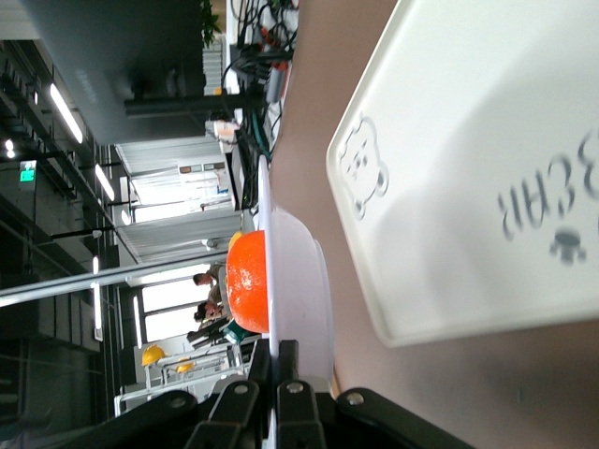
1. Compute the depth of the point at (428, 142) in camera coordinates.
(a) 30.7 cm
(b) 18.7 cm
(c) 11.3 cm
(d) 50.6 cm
(a) 30.7 cm
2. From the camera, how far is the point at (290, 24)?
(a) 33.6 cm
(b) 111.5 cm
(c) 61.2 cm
(c) 61.2 cm
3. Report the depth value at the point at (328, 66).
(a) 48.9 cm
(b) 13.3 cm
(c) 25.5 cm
(a) 48.9 cm
